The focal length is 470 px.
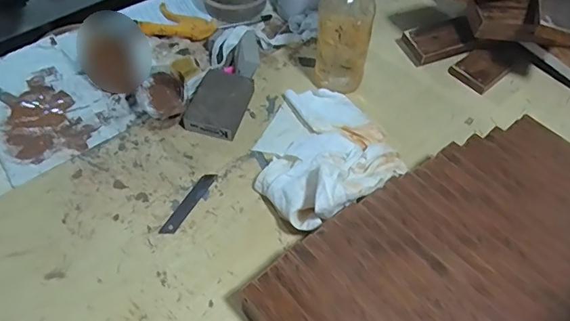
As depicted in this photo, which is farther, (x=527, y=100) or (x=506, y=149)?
(x=527, y=100)

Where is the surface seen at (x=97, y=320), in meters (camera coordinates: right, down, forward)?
(-0.195, 0.167, 0.492)

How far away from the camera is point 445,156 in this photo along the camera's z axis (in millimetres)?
562

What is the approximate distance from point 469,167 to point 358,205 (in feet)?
0.482

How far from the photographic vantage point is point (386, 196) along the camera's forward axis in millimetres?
524

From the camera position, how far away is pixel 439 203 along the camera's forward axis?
0.523 meters

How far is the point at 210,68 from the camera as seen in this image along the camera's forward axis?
686 mm

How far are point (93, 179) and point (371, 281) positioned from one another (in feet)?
1.185

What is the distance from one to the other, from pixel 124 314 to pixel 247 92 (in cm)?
33.6

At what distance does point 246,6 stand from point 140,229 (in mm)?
427

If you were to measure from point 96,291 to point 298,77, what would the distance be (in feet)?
1.319

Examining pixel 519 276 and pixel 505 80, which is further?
pixel 505 80

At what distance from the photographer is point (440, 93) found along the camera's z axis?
70.9cm

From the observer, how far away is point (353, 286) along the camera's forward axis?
461 millimetres

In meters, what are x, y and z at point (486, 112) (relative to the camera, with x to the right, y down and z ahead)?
(0.294, -0.071, 0.688)

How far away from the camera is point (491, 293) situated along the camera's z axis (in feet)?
1.524

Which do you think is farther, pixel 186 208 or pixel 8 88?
pixel 8 88

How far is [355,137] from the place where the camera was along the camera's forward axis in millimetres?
623

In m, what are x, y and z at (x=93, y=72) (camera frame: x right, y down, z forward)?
(-0.300, -0.137, 0.738)

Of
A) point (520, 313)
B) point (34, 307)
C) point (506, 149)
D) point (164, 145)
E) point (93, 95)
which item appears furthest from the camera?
point (93, 95)

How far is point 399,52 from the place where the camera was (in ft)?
2.488

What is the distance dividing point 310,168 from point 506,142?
0.245m

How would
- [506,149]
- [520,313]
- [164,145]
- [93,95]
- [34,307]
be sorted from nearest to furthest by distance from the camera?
[520,313], [34,307], [506,149], [164,145], [93,95]
